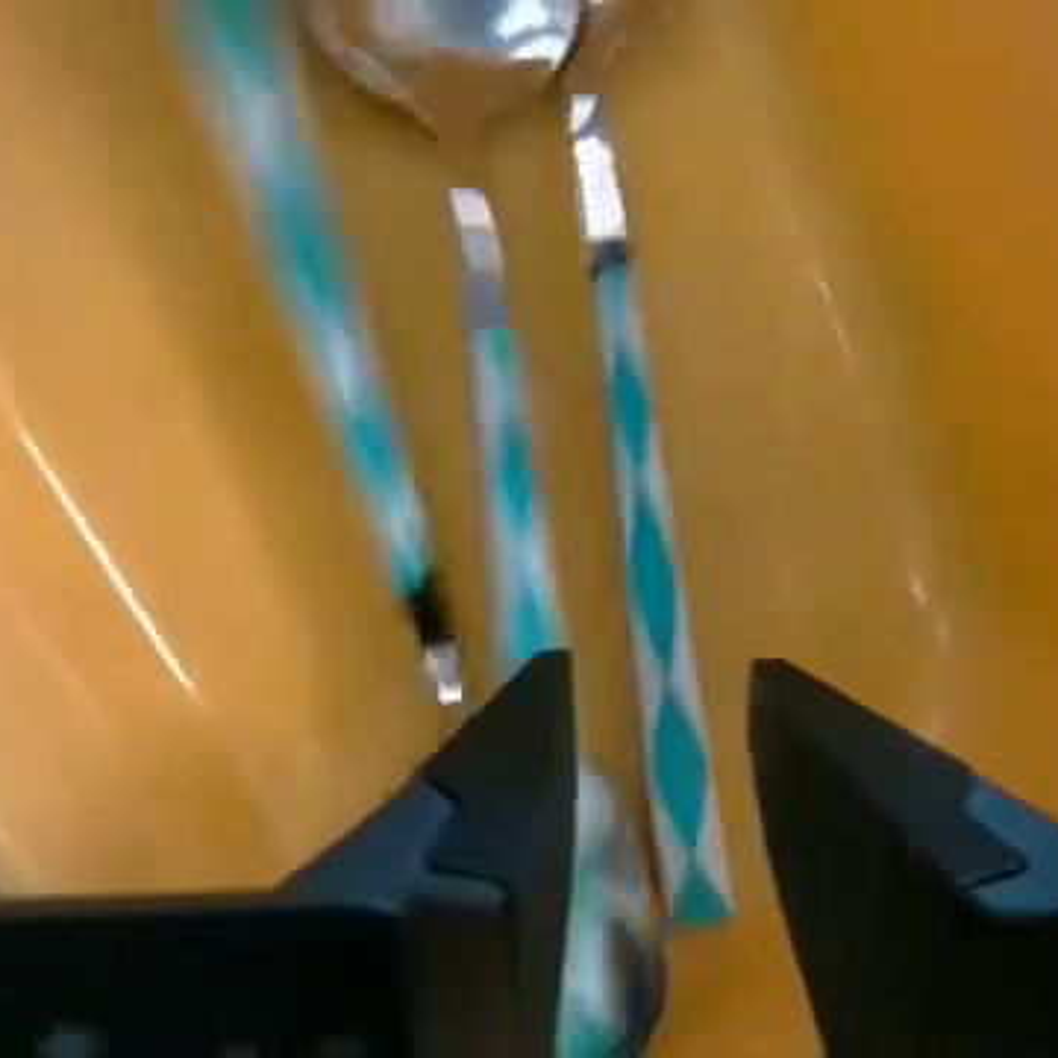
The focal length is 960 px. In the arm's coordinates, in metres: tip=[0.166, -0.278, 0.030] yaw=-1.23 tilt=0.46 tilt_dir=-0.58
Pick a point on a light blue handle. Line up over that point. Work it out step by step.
Light blue handle: at (686, 821)
Where the gripper would land: (591, 639)
Gap right in the image ≈ 0.014 m
Gap up in the image ≈ -0.028 m
Image right, in the arm's axes = (cos(yaw), sin(yaw)) = (cos(-1.23), sin(-1.23)) = (0.334, -0.942)
Image up, in the arm's axes = (-sin(yaw), cos(yaw)) = (0.942, 0.334)
Move = gap right · image right + gap up · image up = 0.014 · (0.334, -0.942) + (-0.028) · (0.942, 0.334) = (-0.022, -0.023) m
Goal = tip + move = (0.166, -0.278) + (-0.022, -0.023) = (0.144, -0.301) m
Distance to move = √((-0.022)² + (-0.023)²) = 0.032 m
Lined up before moving (within 0.02 m)? 0.032 ≥ 0.02, so no
